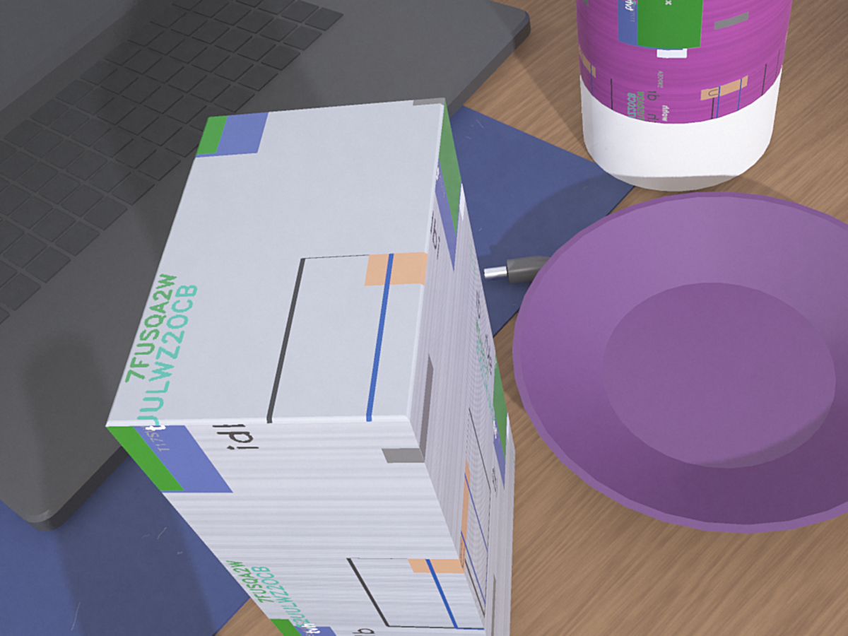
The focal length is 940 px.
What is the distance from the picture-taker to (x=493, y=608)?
0.28 m

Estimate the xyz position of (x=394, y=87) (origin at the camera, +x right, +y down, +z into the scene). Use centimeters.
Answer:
(-1.5, -12.0, 48.9)

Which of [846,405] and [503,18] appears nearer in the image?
[846,405]

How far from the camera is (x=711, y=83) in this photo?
0.38 m

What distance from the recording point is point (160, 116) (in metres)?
0.51

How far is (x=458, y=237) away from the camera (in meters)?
0.24

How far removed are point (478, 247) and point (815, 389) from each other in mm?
155

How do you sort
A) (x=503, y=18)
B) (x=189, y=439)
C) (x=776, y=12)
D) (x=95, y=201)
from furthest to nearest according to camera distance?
1. (x=503, y=18)
2. (x=95, y=201)
3. (x=776, y=12)
4. (x=189, y=439)

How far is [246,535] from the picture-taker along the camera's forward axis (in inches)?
8.66

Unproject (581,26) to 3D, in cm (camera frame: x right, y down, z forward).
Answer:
(6.7, -12.3, 39.7)

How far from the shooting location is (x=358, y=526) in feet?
0.69

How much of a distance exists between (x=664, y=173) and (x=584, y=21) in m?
0.08

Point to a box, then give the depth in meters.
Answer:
(330, 375), 0.180 meters

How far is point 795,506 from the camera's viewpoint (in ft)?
1.02

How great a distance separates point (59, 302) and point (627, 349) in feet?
0.85

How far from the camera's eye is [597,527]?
33.8 cm

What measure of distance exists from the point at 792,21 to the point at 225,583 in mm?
390

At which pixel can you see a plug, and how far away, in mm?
[516, 269], 403 mm

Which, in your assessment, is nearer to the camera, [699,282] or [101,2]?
[699,282]
